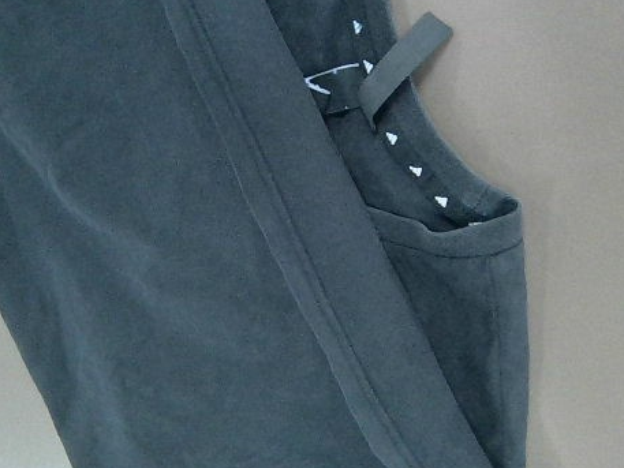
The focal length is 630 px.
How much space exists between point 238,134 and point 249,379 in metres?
0.132

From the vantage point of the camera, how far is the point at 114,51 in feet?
1.101

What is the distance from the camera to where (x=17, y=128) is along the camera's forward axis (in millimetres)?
358

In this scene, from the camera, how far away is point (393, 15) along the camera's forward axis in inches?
11.83

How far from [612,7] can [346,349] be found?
0.191m

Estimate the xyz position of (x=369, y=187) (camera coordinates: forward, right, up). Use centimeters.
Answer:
(31.7, 2.9, 2.3)

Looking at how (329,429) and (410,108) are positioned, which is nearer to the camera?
(410,108)

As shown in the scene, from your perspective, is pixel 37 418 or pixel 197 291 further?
pixel 37 418

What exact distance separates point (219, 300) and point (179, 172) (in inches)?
2.80

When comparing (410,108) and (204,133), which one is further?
(204,133)

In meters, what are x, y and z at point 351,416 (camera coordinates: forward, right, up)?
(0.330, 0.021, -0.096)

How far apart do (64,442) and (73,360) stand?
2.55 inches

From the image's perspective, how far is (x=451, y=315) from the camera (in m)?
0.311

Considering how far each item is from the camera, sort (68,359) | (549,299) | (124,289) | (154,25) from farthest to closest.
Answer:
(68,359)
(124,289)
(154,25)
(549,299)

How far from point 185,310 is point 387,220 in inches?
4.72

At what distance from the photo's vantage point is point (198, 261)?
1.093 feet

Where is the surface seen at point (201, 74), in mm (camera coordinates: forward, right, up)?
(316, -55, 80)

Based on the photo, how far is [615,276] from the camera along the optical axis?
282 mm

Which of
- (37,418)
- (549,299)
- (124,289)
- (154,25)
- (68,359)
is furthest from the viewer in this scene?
(37,418)

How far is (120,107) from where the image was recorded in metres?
0.338

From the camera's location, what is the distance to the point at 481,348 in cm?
30.7

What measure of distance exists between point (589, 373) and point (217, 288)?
0.186 meters

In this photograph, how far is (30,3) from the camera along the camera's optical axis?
0.345 meters
